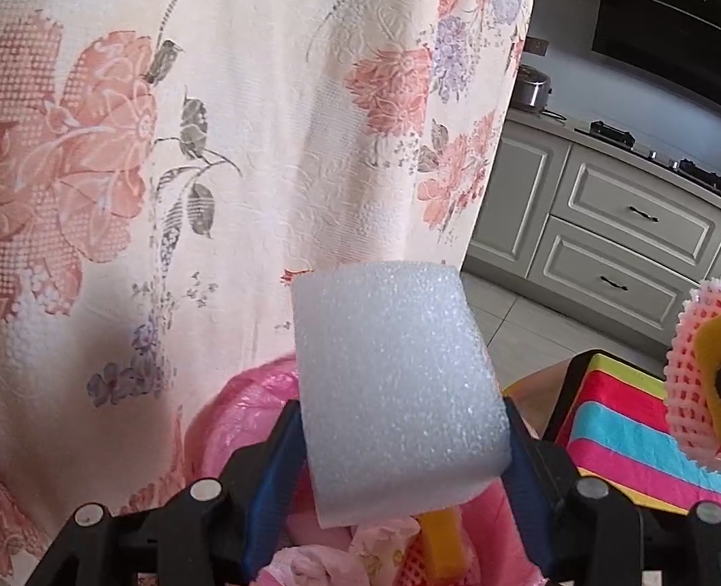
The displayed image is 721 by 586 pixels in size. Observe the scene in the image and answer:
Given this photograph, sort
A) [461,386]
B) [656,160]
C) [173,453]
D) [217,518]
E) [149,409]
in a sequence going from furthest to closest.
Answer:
[656,160]
[173,453]
[149,409]
[461,386]
[217,518]

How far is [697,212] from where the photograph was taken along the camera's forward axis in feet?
4.008

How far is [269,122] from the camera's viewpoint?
0.217 m

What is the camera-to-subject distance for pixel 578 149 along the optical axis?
1426mm

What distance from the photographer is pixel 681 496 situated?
30.3cm

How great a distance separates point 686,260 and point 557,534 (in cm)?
178.7

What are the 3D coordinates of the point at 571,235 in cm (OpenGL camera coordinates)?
(86.6, 24.7, -157.5)

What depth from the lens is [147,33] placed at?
0.354 ft

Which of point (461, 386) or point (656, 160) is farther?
point (656, 160)

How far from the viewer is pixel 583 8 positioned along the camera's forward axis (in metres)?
1.525

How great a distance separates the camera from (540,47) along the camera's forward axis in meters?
1.753

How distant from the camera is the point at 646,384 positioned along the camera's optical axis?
1.498 feet

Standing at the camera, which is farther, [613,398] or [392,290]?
[613,398]

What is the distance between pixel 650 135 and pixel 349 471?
2228mm

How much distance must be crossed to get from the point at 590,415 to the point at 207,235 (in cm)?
42.0

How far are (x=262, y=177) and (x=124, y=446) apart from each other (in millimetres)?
161

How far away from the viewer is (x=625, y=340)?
5.233ft

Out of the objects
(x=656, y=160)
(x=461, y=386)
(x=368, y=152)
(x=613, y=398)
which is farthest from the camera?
(x=656, y=160)

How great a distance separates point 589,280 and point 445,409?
1.775m

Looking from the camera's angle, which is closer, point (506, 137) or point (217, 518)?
point (217, 518)

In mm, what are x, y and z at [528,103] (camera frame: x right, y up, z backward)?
(739, 865, -1646)

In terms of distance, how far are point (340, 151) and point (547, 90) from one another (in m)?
1.882

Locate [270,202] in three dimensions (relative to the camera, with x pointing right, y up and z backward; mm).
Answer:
(-55, 55, -247)
